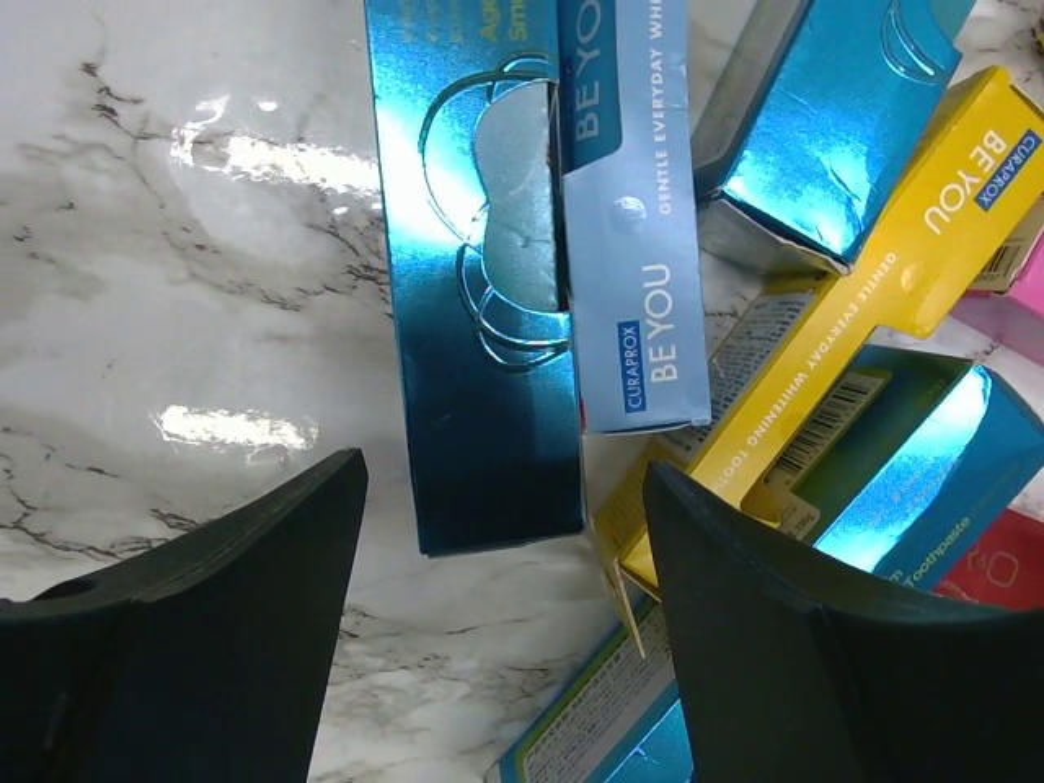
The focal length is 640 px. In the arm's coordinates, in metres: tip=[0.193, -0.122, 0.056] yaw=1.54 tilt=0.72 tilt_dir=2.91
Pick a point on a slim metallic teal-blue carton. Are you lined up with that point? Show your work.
Slim metallic teal-blue carton: pixel (465, 72)
Where the gripper would land if lowered straight down: (499, 479)
Error right in the image ~ -0.006 m
Error up in the image ~ 0.087 m
Image right, in the arm's axes = (cos(yaw), sin(yaw)) = (cos(1.54), sin(1.54)) = (0.031, 1.000)
Image up, in the arm's axes = (-sin(yaw), cos(yaw)) = (-1.000, 0.031)
Move = error right * image right + error up * image up = -0.006 * (0.031, 1.000) + 0.087 * (-1.000, 0.031) = (-0.087, -0.003) m
Target = tip + move = (0.193, -0.122) + (-0.087, -0.003) = (0.106, -0.125) m
Distance to move = sqrt((-0.087)**2 + (-0.003)**2) = 0.087 m
Lined up (within 0.02 m)? 0.087 >= 0.02, so no
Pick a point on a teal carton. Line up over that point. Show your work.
Teal carton: pixel (919, 449)
Where the gripper would land if lowered straight down: (499, 479)
Error right in the image ~ 0.109 m
Error up in the image ~ 0.002 m
Image right, in the arm's axes = (cos(yaw), sin(yaw)) = (cos(1.54), sin(1.54)) = (0.031, 1.000)
Image up, in the arm's axes = (-sin(yaw), cos(yaw)) = (-1.000, 0.031)
Move = error right * image right + error up * image up = 0.109 * (0.031, 1.000) + 0.002 * (-1.000, 0.031) = (0.001, 0.109) m
Target = tip + move = (0.193, -0.122) + (0.001, 0.109) = (0.194, -0.013) m
Distance to move = sqrt(0.001**2 + 0.109**2) = 0.109 m
Lined up to begin with (within 0.02 m)? 0.109 >= 0.02, so no
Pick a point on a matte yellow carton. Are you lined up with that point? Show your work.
Matte yellow carton: pixel (973, 178)
Where the gripper would land if lowered straight down: (499, 479)
Error right in the image ~ 0.124 m
Error up in the image ~ 0.071 m
Image right, in the arm's axes = (cos(yaw), sin(yaw)) = (cos(1.54), sin(1.54)) = (0.031, 1.000)
Image up, in the arm's axes = (-sin(yaw), cos(yaw)) = (-1.000, 0.031)
Move = error right * image right + error up * image up = 0.124 * (0.031, 1.000) + 0.071 * (-1.000, 0.031) = (-0.067, 0.126) m
Target = tip + move = (0.193, -0.122) + (-0.067, 0.126) = (0.126, 0.004) m
Distance to move = sqrt((-0.067)**2 + 0.126**2) = 0.143 m
Lined up (within 0.02 m)? 0.143 >= 0.02, so no
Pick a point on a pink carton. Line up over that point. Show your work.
Pink carton: pixel (1002, 302)
Where the gripper would land if lowered straight down: (499, 479)
Error right in the image ~ 0.146 m
Error up in the image ~ 0.040 m
Image right, in the arm's axes = (cos(yaw), sin(yaw)) = (cos(1.54), sin(1.54)) = (0.031, 1.000)
Image up, in the arm's axes = (-sin(yaw), cos(yaw)) = (-1.000, 0.031)
Move = error right * image right + error up * image up = 0.146 * (0.031, 1.000) + 0.040 * (-1.000, 0.031) = (-0.035, 0.147) m
Target = tip + move = (0.193, -0.122) + (-0.035, 0.147) = (0.158, 0.025) m
Distance to move = sqrt((-0.035)**2 + 0.147**2) = 0.151 m
Lined up to begin with (within 0.02 m)? 0.151 >= 0.02, so no
